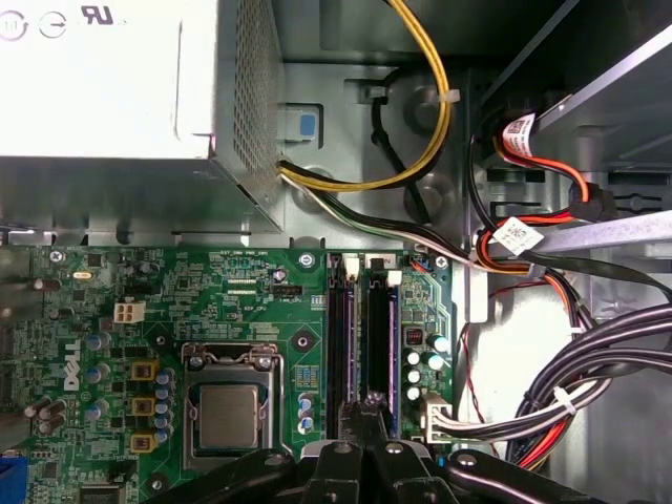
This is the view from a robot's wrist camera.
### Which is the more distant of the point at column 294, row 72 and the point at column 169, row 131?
the point at column 294, row 72

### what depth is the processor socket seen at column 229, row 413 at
8.4 inches

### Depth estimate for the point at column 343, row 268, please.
8.7 inches

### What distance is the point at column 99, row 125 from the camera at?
3.2 inches

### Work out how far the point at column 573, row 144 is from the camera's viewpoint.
7.4 inches

